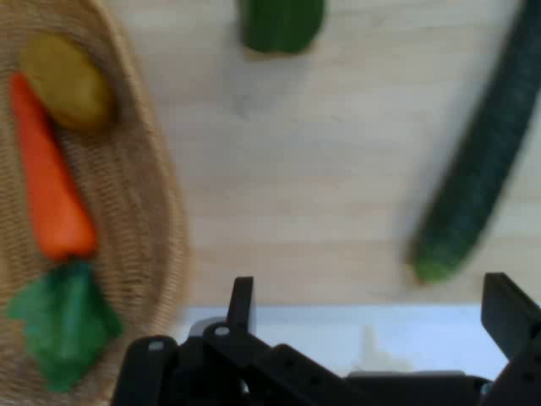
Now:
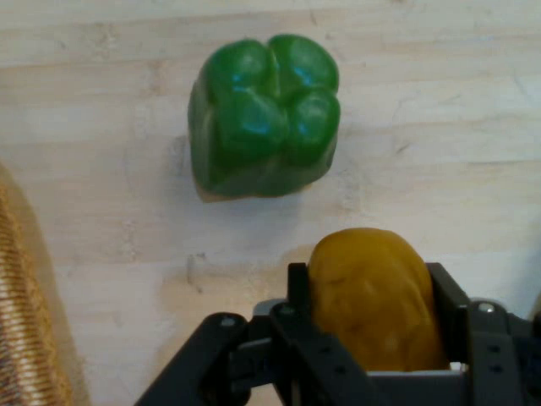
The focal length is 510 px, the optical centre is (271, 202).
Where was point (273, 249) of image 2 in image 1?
[292, 87]
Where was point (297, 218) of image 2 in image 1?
[308, 68]
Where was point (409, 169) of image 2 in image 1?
[382, 34]
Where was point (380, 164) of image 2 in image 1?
[363, 32]
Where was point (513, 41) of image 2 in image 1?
out of view
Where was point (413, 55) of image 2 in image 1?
out of view
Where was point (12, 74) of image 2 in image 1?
out of view
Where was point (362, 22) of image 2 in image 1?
out of view
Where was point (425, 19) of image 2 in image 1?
out of view
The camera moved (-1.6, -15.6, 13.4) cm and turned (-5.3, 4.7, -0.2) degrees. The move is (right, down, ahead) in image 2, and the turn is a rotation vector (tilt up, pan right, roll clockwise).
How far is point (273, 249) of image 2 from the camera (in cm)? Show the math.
Match in image 1: (292, 87)
Lens distortion: small
Corrected for the turn = (292, 87) rotated by (5.3, -4.7, 0.2) degrees = (251, 36)
Shift in y = 36 - 249 = -213 px
Pixels from centre = 36 - 202 = -166 px
Depth = (focal length × move down - pixels from centre × move ahead) / shift = (510 × (-15.6) - (-166) × 13.4) / (-213) = (-7956 - (-2224.4)) / (-213) = -5731.6 / (-213) = 26.9 cm
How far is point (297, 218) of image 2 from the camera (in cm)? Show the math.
Match in image 1: (308, 68)
Lens distortion: small
Corrected for the turn = (308, 68) rotated by (5.3, -4.7, 0.2) degrees = (267, 17)
Shift in y = 17 - 218 = -201 px
Pixels from centre = 17 - 202 = -185 px
Depth = (focal length × move down - pixels from centre × move ahead) / shift = (510 × (-15.6) - (-185) × 13.4) / (-201) = (-7956 - (-2479)) / (-201) = -5477 / (-201) = 27.2 cm
